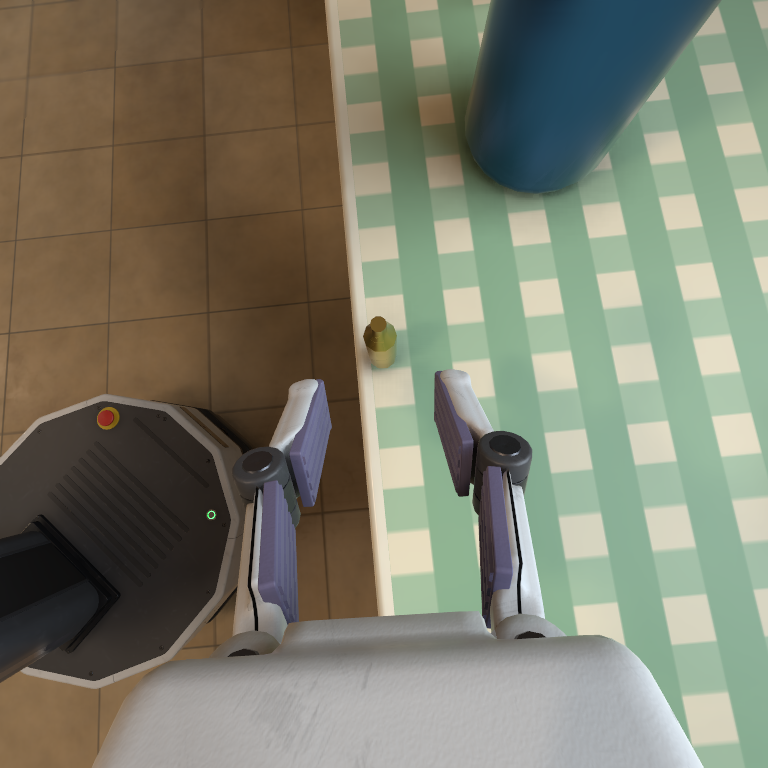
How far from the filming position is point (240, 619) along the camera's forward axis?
72mm

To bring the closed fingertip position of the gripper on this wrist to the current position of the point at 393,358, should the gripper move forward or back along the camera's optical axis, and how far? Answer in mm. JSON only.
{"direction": "forward", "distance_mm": 78}

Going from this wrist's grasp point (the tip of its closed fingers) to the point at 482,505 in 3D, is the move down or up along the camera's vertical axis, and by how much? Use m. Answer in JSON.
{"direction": "down", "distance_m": 0.019}

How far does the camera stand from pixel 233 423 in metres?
0.991

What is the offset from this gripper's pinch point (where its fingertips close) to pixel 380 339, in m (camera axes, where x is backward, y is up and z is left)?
(-0.040, 0.036, 0.001)

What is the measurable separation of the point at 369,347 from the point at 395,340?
0.014 m

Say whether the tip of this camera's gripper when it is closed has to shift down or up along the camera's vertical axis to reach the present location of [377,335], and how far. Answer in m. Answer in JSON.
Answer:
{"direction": "up", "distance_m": 0.037}

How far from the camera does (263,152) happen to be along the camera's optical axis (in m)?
1.120

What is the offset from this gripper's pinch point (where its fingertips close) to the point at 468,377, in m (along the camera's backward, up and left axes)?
(0.001, 0.016, -0.033)

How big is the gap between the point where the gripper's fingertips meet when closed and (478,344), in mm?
119

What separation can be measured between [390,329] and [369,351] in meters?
0.021

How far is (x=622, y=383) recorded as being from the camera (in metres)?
0.222

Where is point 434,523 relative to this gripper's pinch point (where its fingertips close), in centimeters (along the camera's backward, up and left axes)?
(-7.7, -7.1, -3.1)

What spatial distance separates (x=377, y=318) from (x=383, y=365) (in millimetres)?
56

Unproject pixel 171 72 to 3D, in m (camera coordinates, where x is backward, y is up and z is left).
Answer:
(-1.176, 1.041, 0.710)

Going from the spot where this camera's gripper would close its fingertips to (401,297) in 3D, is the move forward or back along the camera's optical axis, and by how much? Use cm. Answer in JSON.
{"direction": "forward", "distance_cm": 9.9}

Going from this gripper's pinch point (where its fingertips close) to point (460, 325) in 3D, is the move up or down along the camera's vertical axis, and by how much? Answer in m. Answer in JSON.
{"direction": "up", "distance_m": 0.052}

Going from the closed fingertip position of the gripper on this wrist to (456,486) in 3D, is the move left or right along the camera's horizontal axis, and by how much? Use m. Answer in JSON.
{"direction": "right", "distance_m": 0.024}

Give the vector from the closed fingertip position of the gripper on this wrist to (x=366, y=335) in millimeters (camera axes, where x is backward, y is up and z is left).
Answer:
(-45, 38, 8)

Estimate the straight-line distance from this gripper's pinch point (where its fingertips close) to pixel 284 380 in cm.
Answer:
91.5
